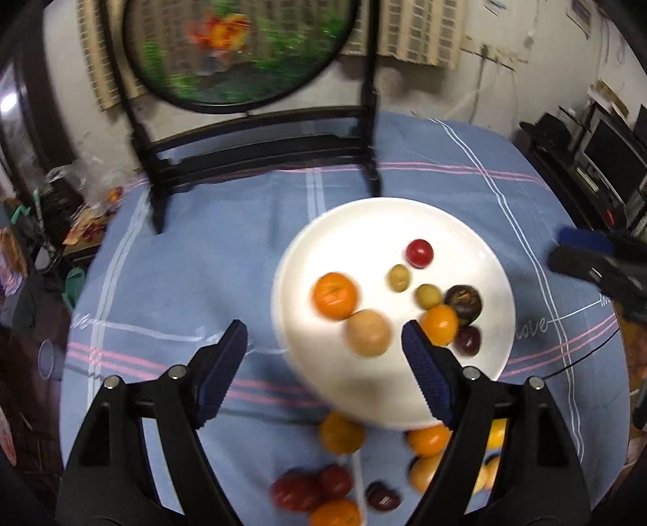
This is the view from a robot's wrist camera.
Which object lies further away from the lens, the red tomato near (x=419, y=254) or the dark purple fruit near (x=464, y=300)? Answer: red tomato
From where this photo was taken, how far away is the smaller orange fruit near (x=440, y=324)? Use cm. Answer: 20.3
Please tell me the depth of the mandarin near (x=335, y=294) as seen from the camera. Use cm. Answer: 21.6
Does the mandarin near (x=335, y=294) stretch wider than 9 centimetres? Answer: no
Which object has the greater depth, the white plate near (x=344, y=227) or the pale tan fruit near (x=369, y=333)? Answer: white plate
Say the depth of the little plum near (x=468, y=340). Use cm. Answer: 19.8
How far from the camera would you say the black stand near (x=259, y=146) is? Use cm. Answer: 33.6
